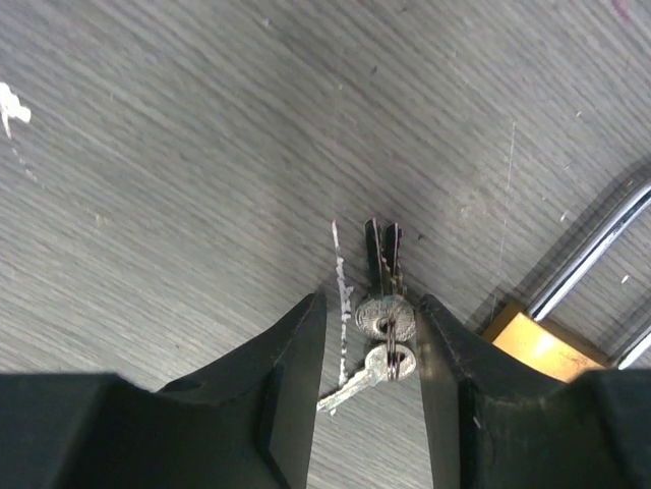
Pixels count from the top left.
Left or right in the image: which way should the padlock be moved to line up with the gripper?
left
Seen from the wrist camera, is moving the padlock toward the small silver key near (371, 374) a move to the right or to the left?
left
